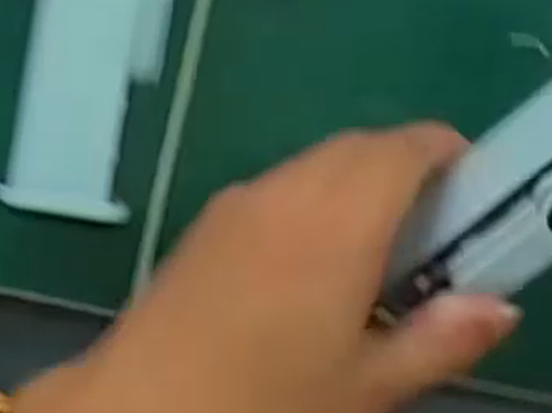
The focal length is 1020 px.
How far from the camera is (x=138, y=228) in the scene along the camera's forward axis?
336mm

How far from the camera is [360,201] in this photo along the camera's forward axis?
26.7 cm

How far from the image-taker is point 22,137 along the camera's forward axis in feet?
1.004

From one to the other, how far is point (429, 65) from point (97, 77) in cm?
17.7

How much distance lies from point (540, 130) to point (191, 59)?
0.388ft

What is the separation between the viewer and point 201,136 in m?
0.346

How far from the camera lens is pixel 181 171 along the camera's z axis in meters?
0.343

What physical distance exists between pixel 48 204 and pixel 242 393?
89mm

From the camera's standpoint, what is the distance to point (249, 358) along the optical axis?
10.25 inches

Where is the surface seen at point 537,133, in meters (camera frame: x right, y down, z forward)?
(0.073, -0.021, 0.287)

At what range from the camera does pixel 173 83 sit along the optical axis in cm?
33.6

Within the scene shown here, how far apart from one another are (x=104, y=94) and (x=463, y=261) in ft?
0.379

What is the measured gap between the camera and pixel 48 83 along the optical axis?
0.304m

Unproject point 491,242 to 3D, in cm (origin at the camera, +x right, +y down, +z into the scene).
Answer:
(5.8, 0.9, 28.1)

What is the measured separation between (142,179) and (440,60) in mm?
159

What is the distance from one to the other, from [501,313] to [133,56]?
0.426ft

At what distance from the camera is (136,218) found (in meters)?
0.334

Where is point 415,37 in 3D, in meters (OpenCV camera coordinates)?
(0.059, -0.072, 0.431)
